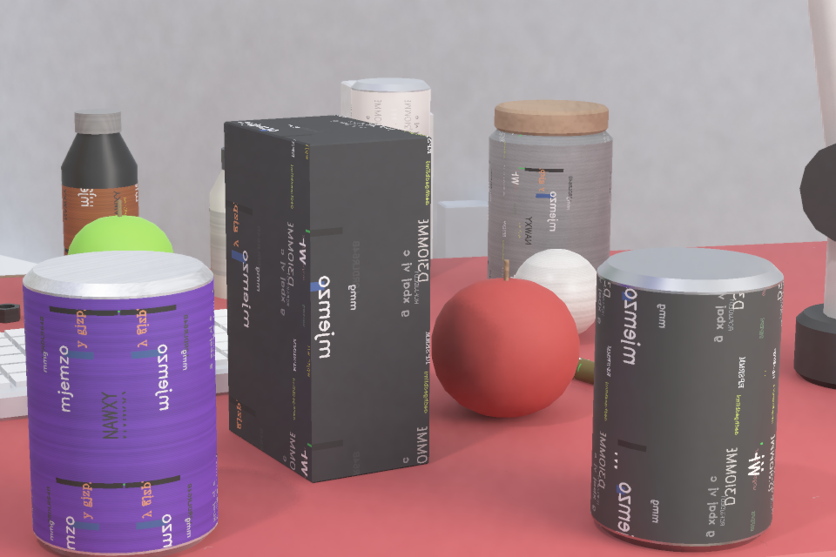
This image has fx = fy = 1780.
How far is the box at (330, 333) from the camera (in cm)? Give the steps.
True size ≈ 17.0 cm
Opposite edges: (327, 116), (333, 479)
Size in the image = sqrt((333 - 327)^2 + (479 - 116)^2) = 363 px
Depth = focal length * true size / size in the image = 1780 * 17.0 / 363 = 83.4 cm
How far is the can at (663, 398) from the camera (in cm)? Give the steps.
True size ≈ 7.2 cm
Opposite edges: (593, 396), (777, 403)
Size in the image = sqrt((777 - 593)^2 + (403 - 396)^2) = 184 px
Depth = focal length * true size / size in the image = 1780 * 7.2 / 184 = 69.7 cm
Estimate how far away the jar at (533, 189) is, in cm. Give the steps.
True size ≈ 7.6 cm
Opposite edges: (489, 189), (611, 190)
Size in the image = sqrt((611 - 489)^2 + (190 - 189)^2) = 122 px
Depth = focal length * true size / size in the image = 1780 * 7.6 / 122 = 110.9 cm
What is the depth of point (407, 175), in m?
0.78
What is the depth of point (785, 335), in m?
1.06
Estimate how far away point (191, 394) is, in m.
0.69
